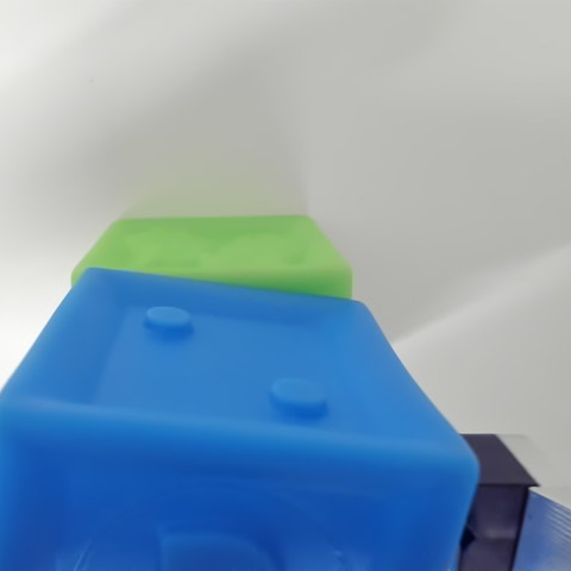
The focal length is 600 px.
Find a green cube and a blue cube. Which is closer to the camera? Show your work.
Green cube: pixel (270, 252), depth ~ 12.9 cm
Blue cube: pixel (184, 425), depth ~ 6.7 cm
Depths: 6.7 < 12.9
Closer: blue cube
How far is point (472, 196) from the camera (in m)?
0.16
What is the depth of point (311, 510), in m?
0.07
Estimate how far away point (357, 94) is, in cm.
15.3
